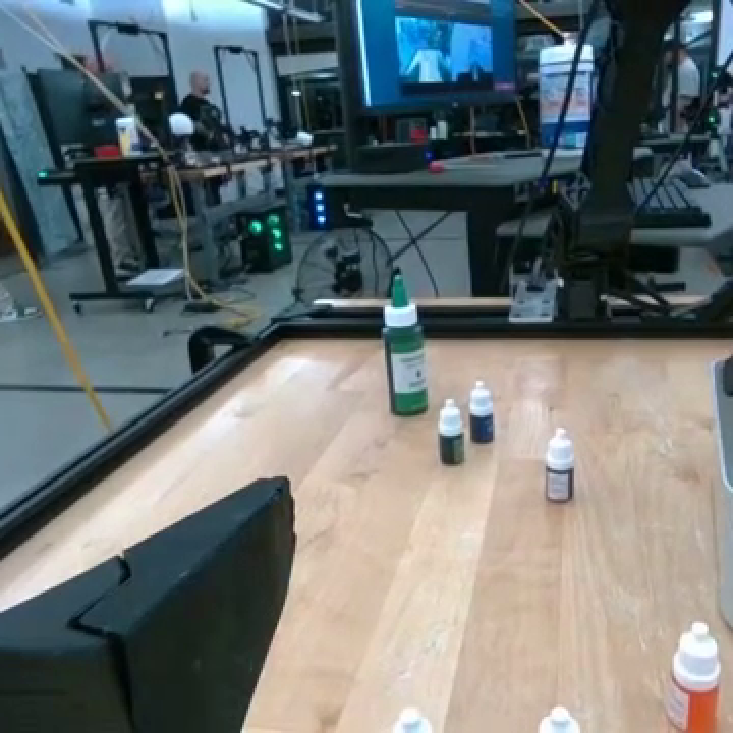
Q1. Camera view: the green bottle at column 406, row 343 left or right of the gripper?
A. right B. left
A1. B.

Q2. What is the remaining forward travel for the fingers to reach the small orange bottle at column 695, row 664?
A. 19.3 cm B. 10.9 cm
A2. B.

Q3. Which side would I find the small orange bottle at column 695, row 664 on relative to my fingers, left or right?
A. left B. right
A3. B.

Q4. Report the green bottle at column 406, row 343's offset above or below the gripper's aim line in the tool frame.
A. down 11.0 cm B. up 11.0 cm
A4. A.

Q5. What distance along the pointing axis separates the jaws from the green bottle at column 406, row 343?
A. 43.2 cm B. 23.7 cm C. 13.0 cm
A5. A.

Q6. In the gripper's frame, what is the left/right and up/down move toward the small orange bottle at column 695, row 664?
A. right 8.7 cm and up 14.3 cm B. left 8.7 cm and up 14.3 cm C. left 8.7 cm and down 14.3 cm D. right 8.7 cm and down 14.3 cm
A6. D.

